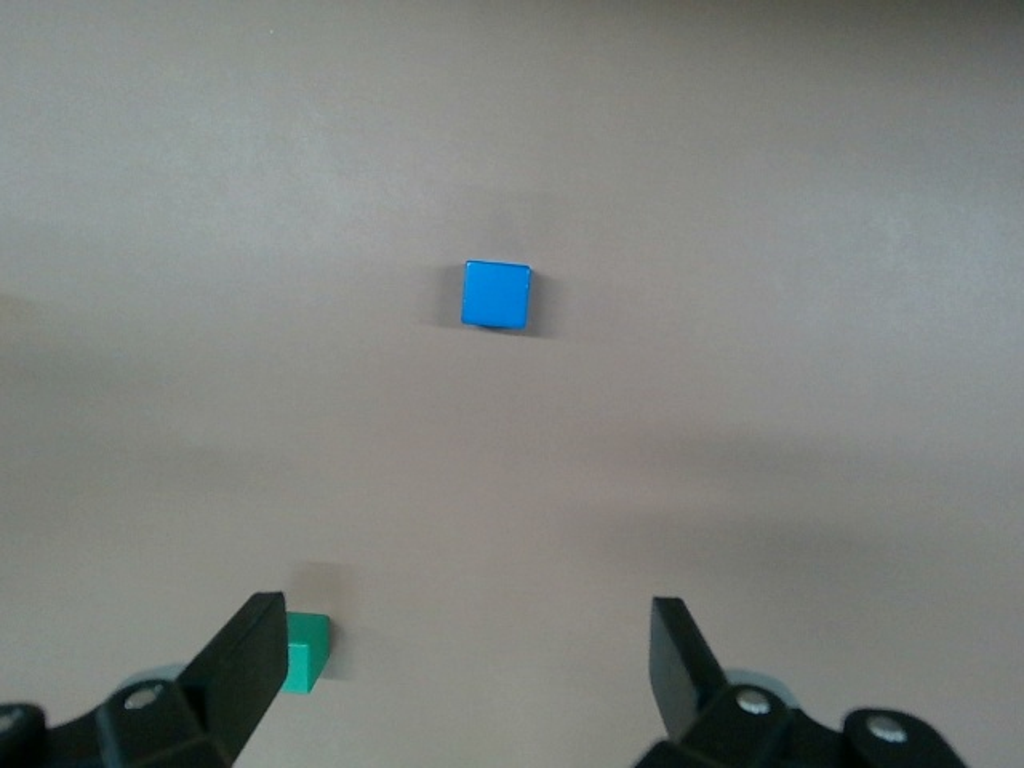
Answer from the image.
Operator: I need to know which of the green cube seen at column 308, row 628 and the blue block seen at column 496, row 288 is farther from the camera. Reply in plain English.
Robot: My answer is the green cube.
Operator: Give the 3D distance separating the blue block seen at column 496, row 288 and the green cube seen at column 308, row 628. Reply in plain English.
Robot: I get 35.2 cm.
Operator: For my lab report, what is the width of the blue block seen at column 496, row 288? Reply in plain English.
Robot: Roughly 5.0 cm.
